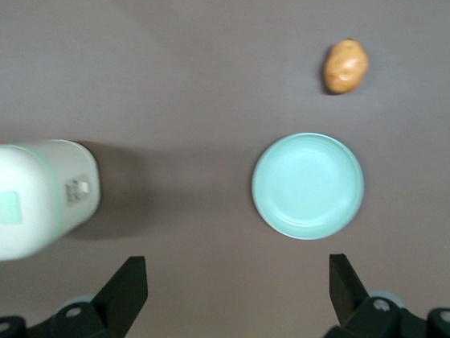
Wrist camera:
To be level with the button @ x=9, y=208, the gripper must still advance 249 millimetres.
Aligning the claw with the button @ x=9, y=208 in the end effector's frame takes 329 millimetres left and 63 millimetres down.
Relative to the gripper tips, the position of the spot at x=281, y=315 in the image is lower.
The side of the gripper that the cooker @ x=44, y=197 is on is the left.
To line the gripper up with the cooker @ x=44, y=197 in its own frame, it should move 293 millimetres left and 54 millimetres down.
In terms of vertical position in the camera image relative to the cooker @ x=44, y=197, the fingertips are further down.
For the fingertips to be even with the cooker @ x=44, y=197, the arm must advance 266 millimetres.
